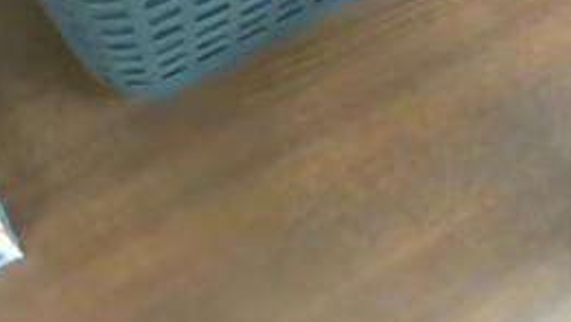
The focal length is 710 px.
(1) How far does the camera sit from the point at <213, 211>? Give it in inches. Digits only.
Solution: 22.1
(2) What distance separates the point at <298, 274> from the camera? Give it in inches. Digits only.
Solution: 21.5
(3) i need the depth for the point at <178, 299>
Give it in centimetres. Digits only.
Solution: 53.6
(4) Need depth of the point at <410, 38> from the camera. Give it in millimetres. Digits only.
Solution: 627
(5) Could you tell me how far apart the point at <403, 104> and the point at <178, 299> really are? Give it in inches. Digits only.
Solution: 9.5
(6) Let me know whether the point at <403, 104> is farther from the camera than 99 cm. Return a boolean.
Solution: False
